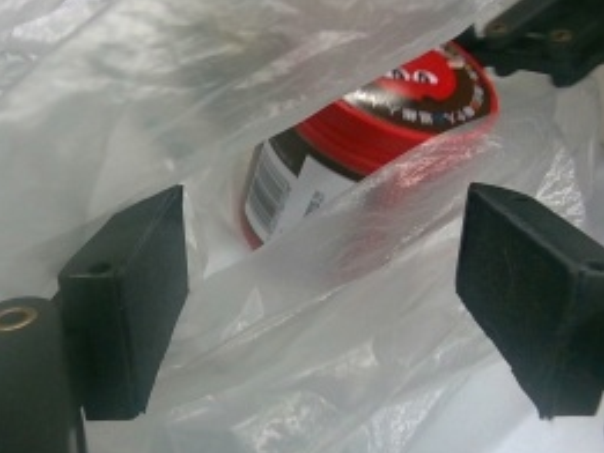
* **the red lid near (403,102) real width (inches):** 0.8
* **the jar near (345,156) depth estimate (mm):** 138
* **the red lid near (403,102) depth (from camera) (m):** 0.134
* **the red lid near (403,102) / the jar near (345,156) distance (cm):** 2.1
